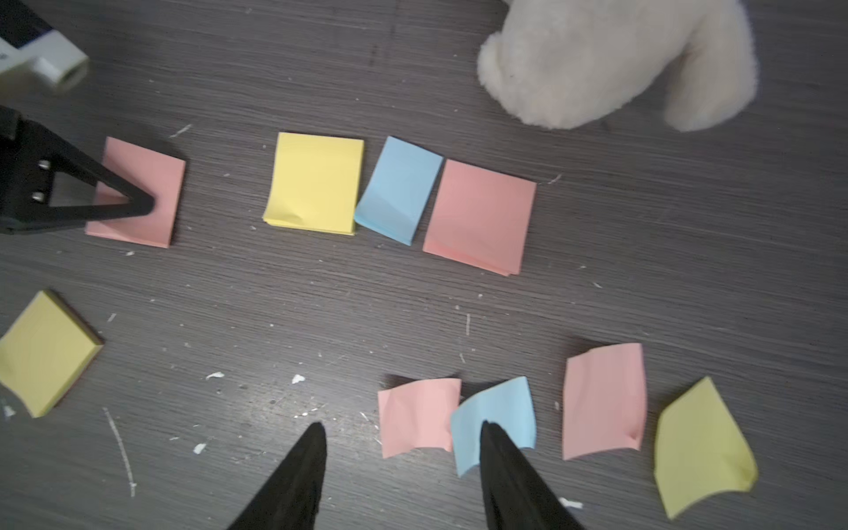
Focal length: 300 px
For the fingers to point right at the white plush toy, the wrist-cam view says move up.
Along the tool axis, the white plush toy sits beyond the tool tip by 15.1 cm.
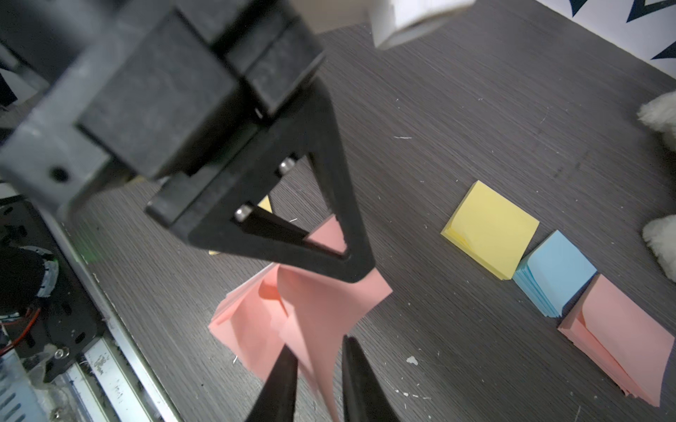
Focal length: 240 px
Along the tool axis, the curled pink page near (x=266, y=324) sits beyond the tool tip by 1.4 cm.
